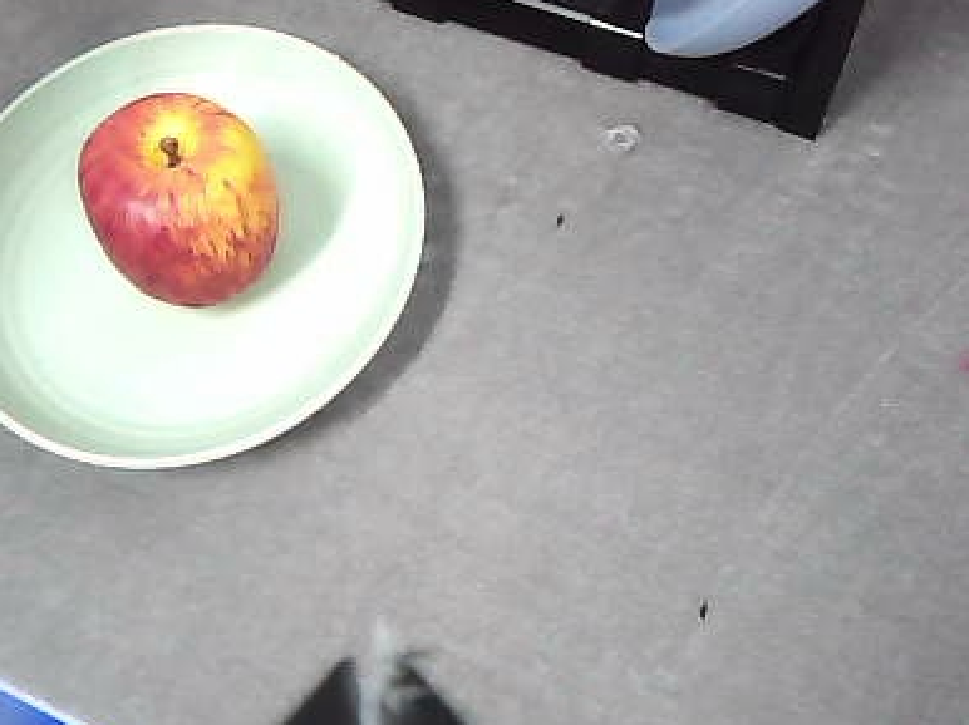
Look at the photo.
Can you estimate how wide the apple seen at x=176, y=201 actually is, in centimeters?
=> About 6.7 centimeters.
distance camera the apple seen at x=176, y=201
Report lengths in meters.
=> About 0.396 meters.
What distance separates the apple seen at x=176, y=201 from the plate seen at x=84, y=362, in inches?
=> About 3.5 inches.
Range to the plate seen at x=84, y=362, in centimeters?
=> About 45.1 centimeters.
